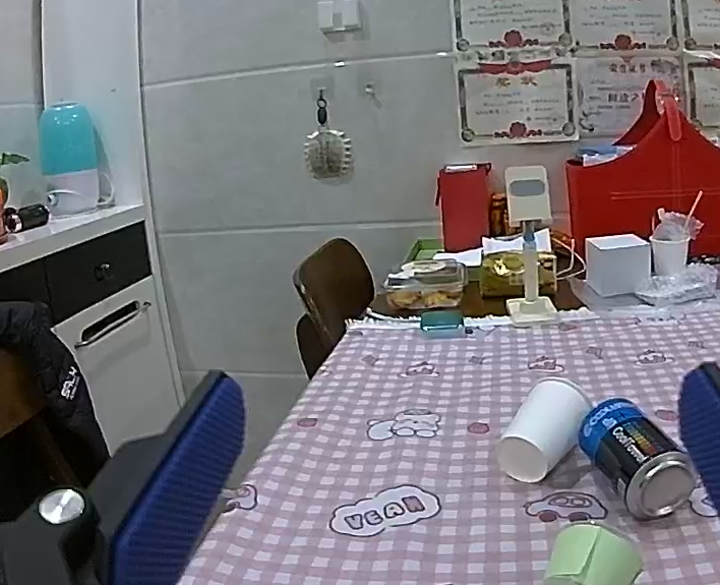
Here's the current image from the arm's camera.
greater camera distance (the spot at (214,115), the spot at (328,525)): the spot at (214,115)
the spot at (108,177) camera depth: 1.59 m
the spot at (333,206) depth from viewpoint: 1.50 m
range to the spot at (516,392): 0.71 m
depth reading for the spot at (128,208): 1.53 m
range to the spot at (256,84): 1.46 m
